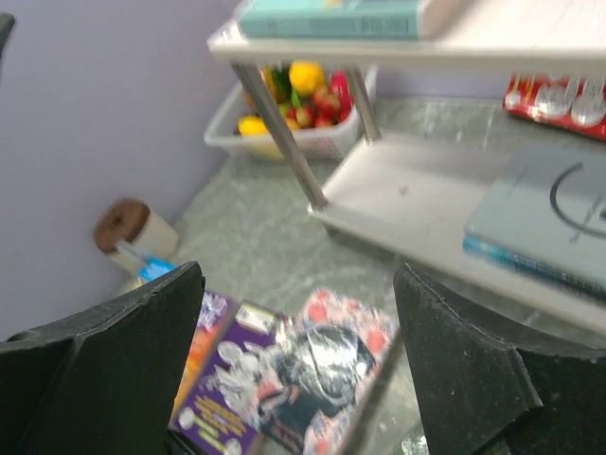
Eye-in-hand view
How far are the gripper fingertips from the purple cover @ [209, 419]?
Answer:
0.439 metres
hand lined up w/ the teal book @ [337, 19] to within 0.016 metres?
Answer:
No
how far away is the teal book @ [337, 19] from the camera in this shot
Answer:
0.269 metres
